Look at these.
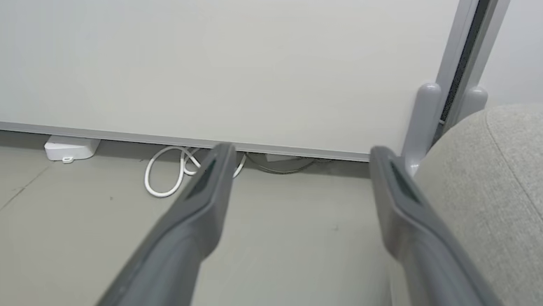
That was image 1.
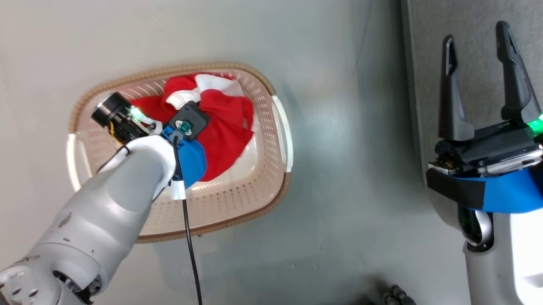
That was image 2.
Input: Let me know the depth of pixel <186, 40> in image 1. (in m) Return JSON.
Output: {"result_m": 0.578}
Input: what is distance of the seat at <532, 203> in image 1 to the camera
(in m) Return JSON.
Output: {"result_m": 0.203}
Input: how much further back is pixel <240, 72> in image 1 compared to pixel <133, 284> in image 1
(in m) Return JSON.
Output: {"result_m": 0.532}
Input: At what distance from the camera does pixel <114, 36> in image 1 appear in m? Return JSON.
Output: {"result_m": 0.591}
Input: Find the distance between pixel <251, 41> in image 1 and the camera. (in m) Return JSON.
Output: {"result_m": 0.563}
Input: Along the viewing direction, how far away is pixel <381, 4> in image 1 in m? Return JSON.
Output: {"result_m": 0.497}
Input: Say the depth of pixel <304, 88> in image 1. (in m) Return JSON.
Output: {"result_m": 0.598}
